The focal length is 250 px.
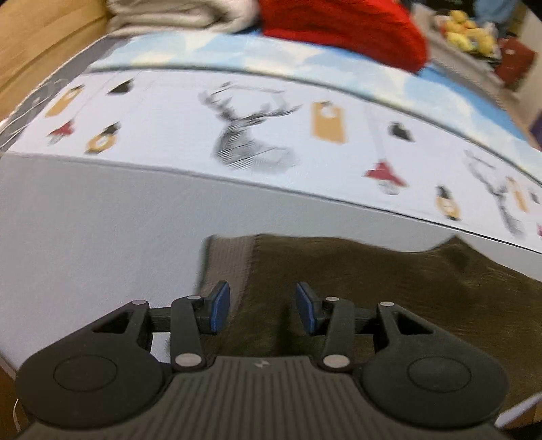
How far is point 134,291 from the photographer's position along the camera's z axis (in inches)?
9.55

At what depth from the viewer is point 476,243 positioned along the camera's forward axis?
0.333 m

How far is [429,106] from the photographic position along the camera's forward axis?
54.4 cm

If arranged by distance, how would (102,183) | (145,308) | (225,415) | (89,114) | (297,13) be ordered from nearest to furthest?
(225,415) < (145,308) < (102,183) < (89,114) < (297,13)

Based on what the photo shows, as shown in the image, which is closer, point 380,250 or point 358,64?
point 380,250

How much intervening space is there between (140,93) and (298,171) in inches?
14.74

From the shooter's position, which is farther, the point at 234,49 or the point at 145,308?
the point at 234,49

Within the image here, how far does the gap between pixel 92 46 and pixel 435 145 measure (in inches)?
44.47

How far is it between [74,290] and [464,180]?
0.707 metres

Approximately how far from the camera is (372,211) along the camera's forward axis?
33.3 centimetres

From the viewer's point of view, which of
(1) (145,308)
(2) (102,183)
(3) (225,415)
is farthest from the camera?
(2) (102,183)

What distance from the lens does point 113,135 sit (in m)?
0.359

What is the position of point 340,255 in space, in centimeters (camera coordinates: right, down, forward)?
(8.0, 3.2, 25.4)

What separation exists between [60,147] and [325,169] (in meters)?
0.475

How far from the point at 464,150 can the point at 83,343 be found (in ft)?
2.440

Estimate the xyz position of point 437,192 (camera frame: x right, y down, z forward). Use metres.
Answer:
(0.317, -0.061, 0.377)

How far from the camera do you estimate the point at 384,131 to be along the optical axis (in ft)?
1.453

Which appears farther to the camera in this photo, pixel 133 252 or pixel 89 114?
pixel 89 114

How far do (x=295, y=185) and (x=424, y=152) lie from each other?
0.318m

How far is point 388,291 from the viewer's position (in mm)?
247

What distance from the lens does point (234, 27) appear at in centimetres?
57.4

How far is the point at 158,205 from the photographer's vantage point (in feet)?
0.984

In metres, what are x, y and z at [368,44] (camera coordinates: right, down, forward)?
(0.330, -0.575, 0.595)
